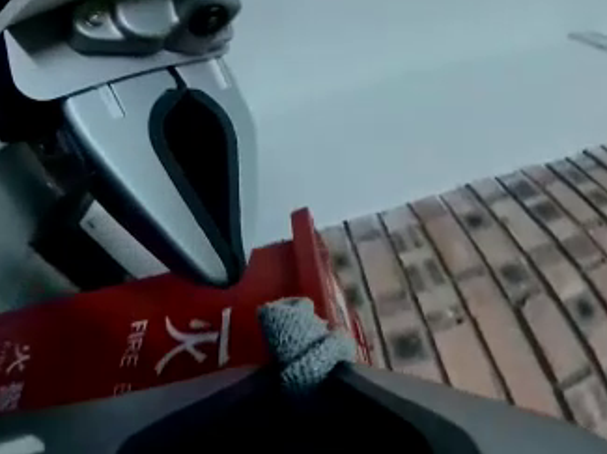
breadth of the grey cloth at pixel <299, 339>: 3 cm
closest between the grey cloth at pixel <299, 339> and the red fire extinguisher box: The grey cloth
